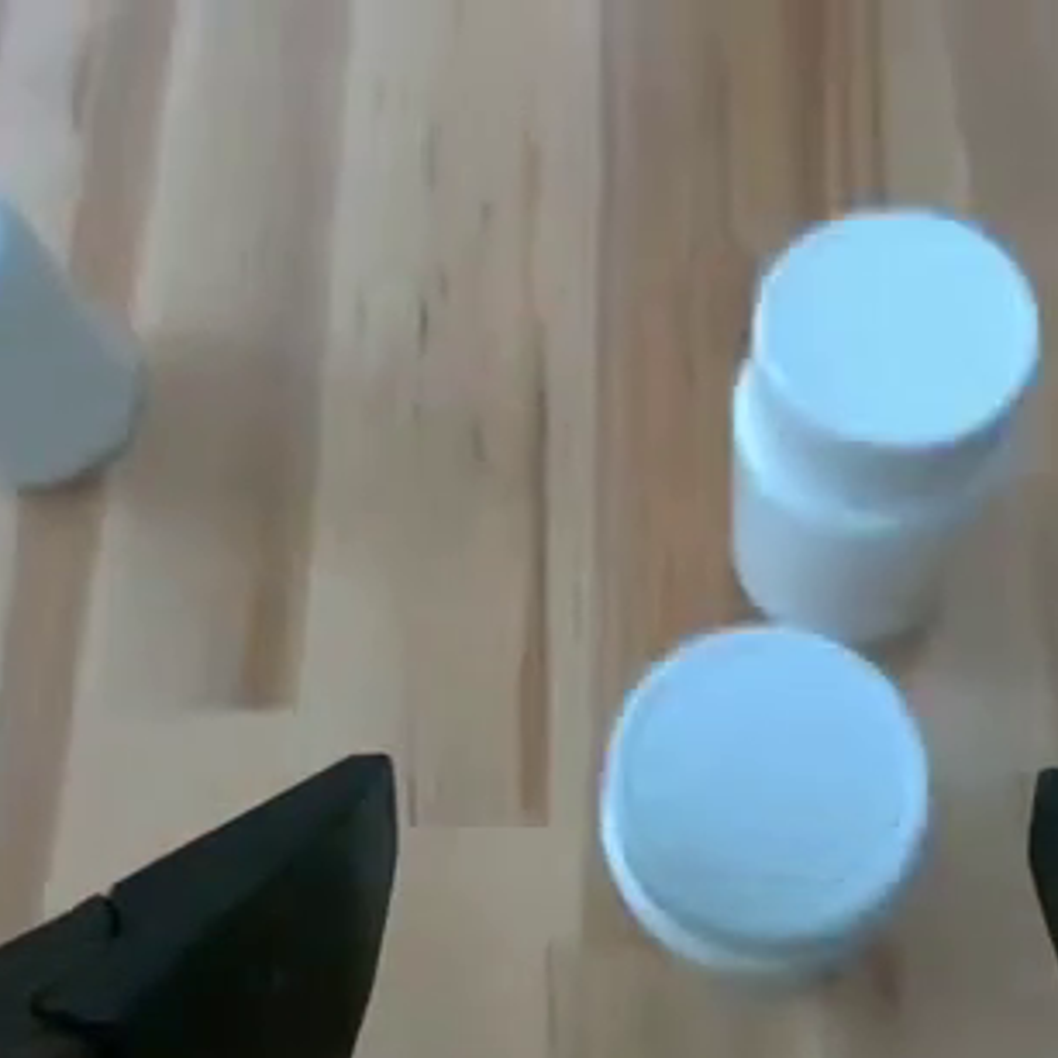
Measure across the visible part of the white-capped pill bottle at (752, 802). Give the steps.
True size ≈ 3.5 cm
Edges: (601, 802), (928, 802)
Size in the image = 928 − 601 = 327 px
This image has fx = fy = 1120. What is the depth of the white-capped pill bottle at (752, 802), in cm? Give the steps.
Distance = focal length × true size ÷ size in the image = 1120 × 3.5 ÷ 327 = 12.0 cm
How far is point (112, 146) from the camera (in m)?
0.255
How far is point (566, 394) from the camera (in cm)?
22.1
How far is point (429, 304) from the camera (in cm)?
23.2
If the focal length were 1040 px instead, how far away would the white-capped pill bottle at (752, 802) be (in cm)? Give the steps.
Distance = focal length × true size ÷ size in the image = 1040 × 3.5 ÷ 327 = 11.1 cm
